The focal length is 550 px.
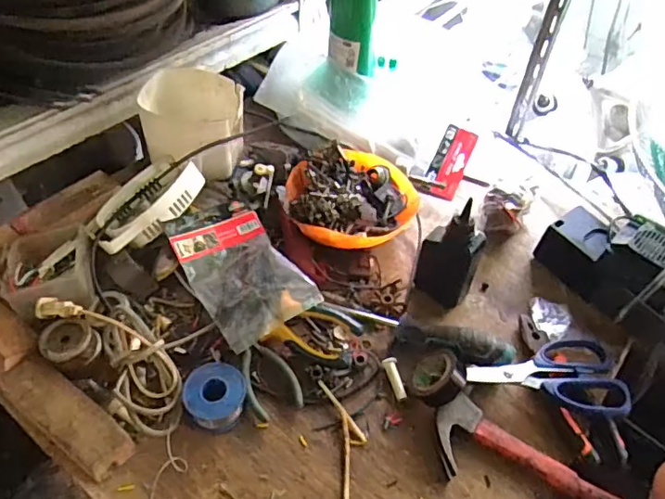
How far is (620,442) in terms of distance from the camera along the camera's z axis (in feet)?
1.604

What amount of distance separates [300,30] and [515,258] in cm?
48.7

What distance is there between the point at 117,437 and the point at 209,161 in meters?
0.348

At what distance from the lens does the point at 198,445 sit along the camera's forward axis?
0.490 meters

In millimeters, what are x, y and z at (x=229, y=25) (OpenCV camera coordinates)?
(-145, -314, 778)

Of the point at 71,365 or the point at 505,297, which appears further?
the point at 505,297

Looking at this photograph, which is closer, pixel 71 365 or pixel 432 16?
pixel 71 365

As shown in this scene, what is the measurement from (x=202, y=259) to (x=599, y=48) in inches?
34.34

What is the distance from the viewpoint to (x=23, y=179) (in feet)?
2.821

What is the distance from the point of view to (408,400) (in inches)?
20.55

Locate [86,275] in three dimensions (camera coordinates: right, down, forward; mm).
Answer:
(-239, 25, 540)

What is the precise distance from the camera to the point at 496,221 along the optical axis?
674 mm

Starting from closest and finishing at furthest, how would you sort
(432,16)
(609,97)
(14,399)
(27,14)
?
(14,399), (27,14), (609,97), (432,16)

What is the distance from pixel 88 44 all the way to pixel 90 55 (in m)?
0.013

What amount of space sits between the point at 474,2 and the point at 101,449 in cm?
97.7

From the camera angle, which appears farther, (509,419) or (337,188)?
(337,188)

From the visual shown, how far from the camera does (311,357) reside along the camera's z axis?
21.60 inches

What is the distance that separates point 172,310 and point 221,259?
2.86 inches

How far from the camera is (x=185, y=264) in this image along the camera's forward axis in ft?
1.894

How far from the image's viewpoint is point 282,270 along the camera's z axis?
1.837 feet

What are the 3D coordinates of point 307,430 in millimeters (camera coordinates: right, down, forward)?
(-23, 165, 505)

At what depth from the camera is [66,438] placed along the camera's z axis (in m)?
0.452

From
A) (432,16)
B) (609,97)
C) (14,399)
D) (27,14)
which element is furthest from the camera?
(432,16)
